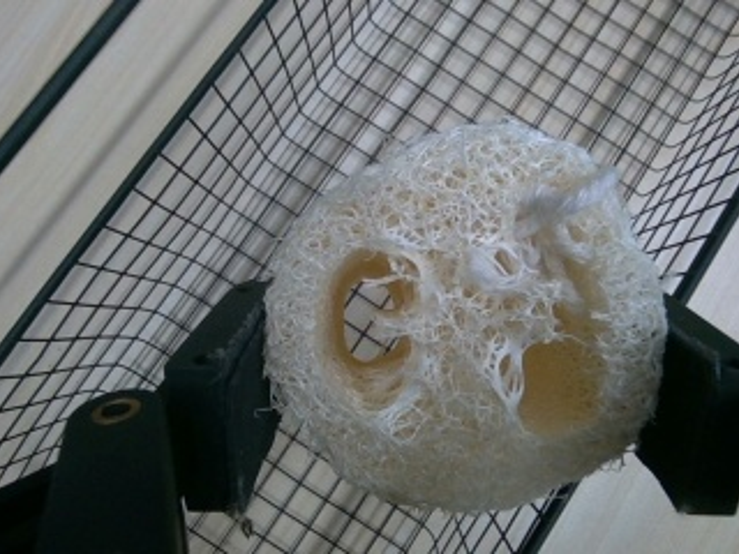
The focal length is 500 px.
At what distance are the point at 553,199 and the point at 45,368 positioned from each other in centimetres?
22.0

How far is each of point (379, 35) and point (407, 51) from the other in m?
0.014

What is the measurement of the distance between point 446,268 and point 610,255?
0.081ft

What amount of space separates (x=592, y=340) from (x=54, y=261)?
22.3cm

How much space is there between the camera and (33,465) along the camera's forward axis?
21.1 cm

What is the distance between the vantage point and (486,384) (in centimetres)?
7.4

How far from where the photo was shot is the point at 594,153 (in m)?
0.218

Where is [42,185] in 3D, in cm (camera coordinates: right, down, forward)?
(-14.1, -3.9, 22.3)

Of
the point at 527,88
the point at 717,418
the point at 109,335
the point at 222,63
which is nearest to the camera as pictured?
the point at 717,418

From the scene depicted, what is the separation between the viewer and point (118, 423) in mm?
64

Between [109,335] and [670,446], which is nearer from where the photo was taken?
[670,446]

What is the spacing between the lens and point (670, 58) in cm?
22.3

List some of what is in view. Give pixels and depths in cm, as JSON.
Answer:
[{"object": "loofah sponge", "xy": [467, 317], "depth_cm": 7.4}]

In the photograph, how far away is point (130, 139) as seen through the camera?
22.4 cm

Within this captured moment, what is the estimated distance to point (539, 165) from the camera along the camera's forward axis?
0.076m

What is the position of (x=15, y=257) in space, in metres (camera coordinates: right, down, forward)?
(-0.150, -0.008, 0.221)

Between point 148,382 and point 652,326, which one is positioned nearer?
point 652,326

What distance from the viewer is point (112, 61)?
0.748 feet
